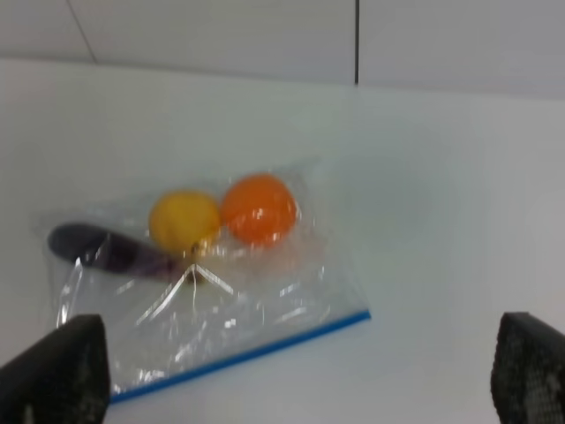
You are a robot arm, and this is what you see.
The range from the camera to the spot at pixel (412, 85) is 67 cm.
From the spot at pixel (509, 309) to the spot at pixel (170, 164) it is 41 cm.
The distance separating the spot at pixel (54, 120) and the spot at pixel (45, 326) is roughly 31 cm.
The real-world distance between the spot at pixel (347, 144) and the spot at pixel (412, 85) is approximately 12 cm.
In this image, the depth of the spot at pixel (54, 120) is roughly 72 cm.
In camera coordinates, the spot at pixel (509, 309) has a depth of 50 cm.
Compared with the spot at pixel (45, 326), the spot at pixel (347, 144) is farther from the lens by 11 cm.
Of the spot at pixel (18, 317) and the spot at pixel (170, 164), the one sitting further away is the spot at pixel (170, 164).
